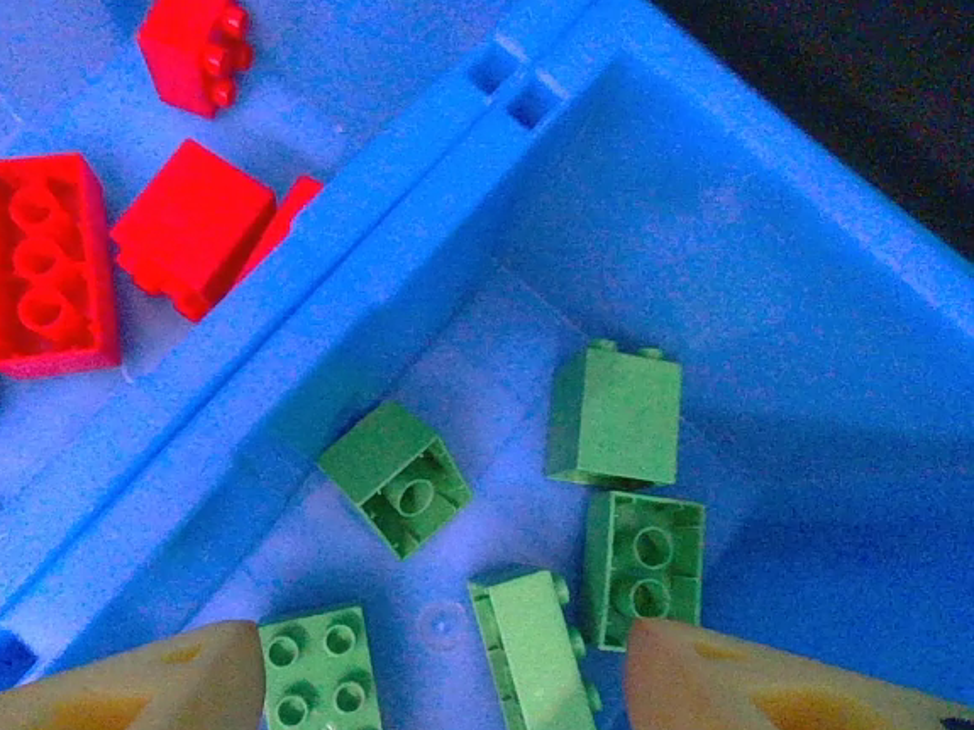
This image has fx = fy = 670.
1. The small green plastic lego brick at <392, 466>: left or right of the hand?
left
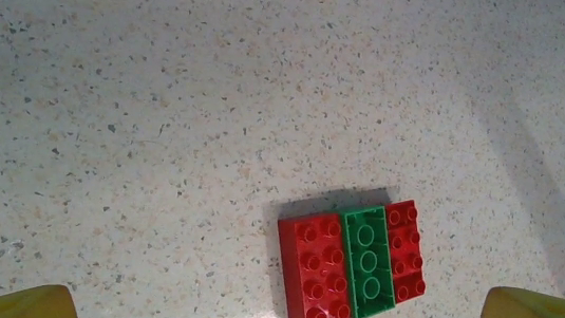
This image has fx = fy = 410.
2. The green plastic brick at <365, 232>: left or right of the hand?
right
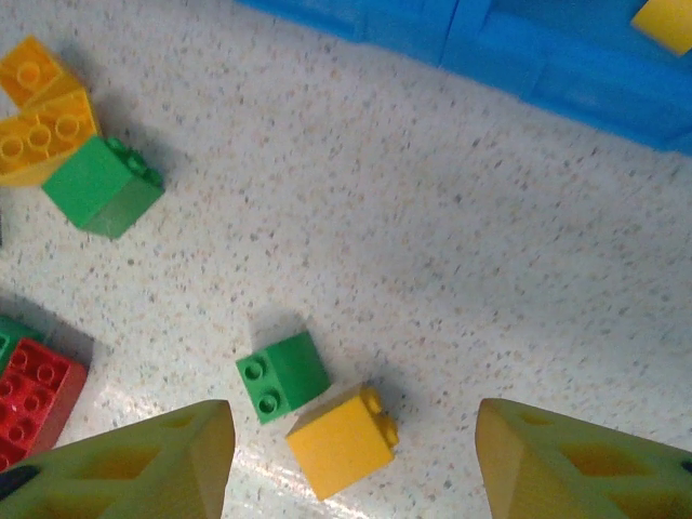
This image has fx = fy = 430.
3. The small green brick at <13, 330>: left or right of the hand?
left
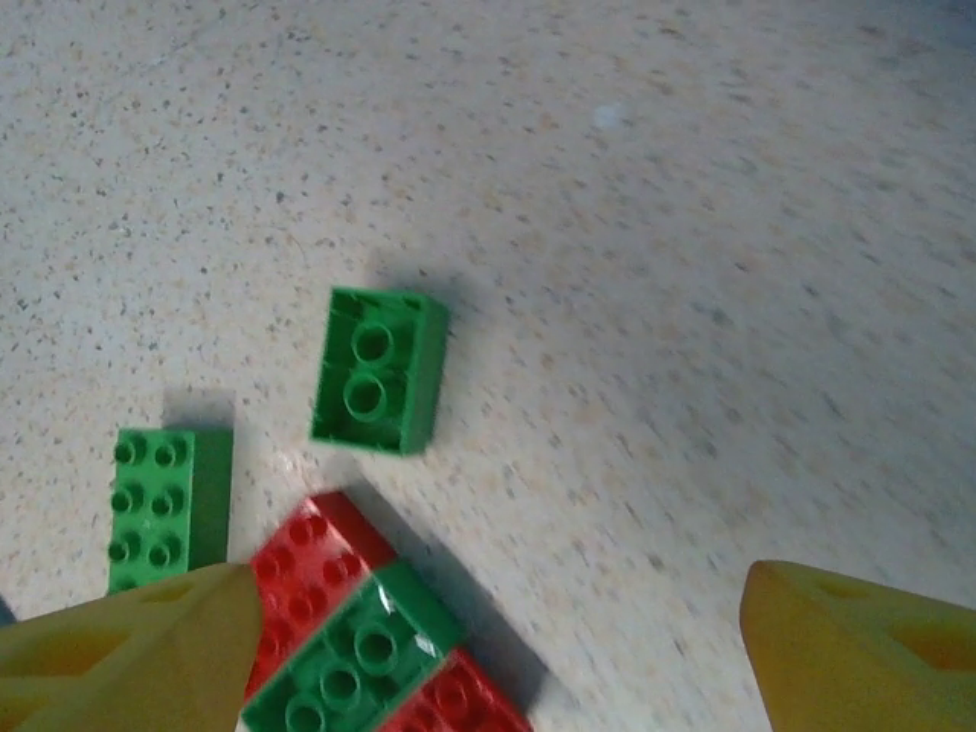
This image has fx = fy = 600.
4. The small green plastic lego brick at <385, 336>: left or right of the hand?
left
